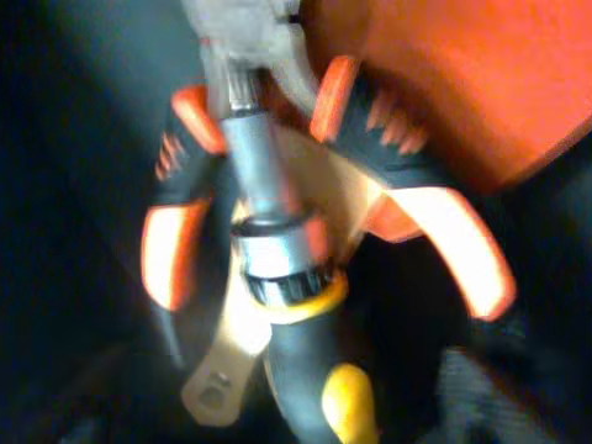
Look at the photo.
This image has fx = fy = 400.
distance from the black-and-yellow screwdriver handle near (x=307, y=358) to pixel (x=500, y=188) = 2.5 inches
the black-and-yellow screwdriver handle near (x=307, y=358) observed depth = 4.0 inches
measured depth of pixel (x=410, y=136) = 3.3 inches
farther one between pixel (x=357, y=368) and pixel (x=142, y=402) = pixel (x=142, y=402)
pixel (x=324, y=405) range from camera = 4.1 inches
